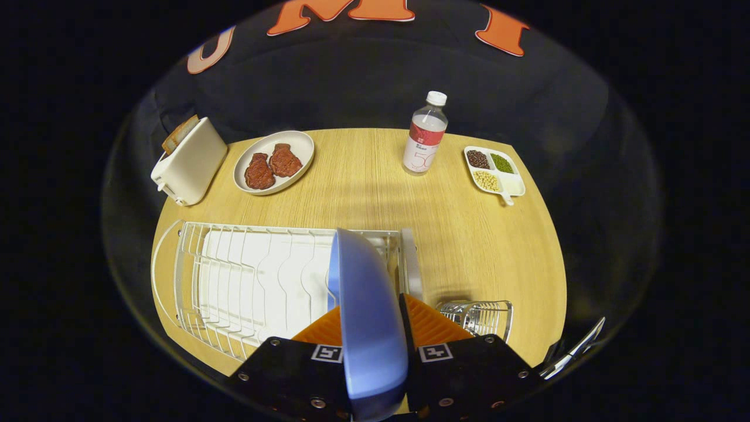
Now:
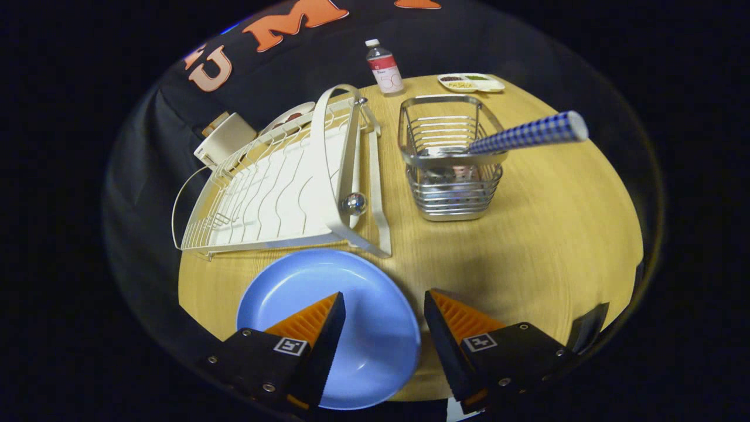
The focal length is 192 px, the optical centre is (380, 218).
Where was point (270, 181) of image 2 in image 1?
[267, 276]
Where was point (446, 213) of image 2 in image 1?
hidden
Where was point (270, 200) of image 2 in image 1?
[278, 305]
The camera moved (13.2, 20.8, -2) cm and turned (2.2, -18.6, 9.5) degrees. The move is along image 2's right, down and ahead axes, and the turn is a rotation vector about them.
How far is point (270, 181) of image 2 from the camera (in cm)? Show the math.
Match in image 1: (267, 276)
Lens distortion: too large to triangulate
Estimated depth ~ 30.1 cm
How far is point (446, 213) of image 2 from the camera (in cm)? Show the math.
Match in image 1: hidden, so can't triangulate
Estimated depth ~ 15.6 cm
